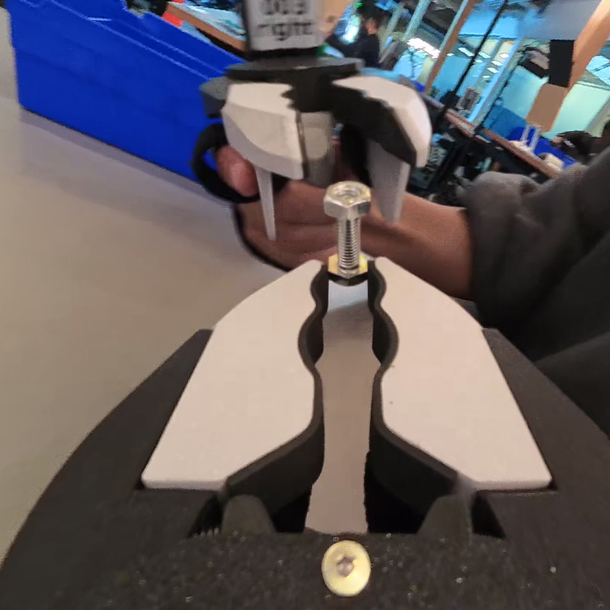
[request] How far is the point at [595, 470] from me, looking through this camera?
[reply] 59 mm, roughly.
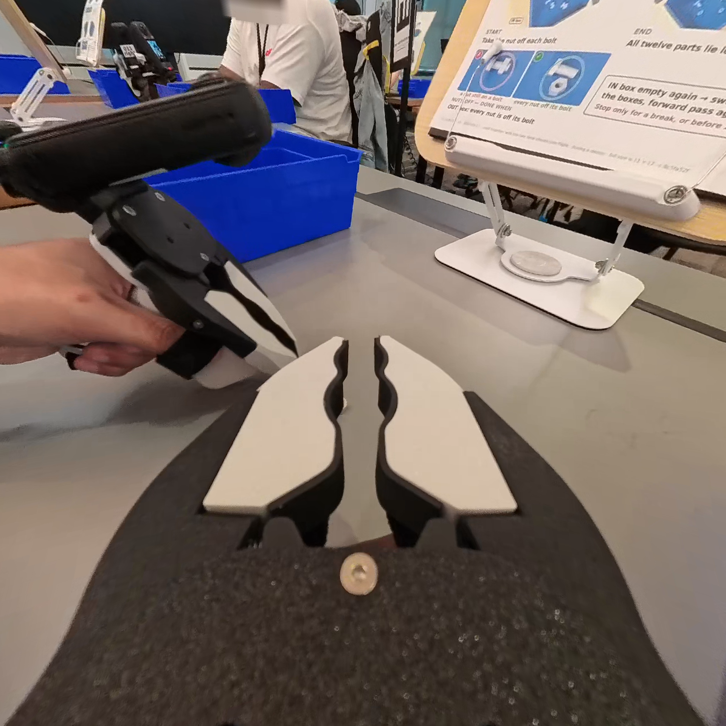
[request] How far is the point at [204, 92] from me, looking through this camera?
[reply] 130 mm, roughly.
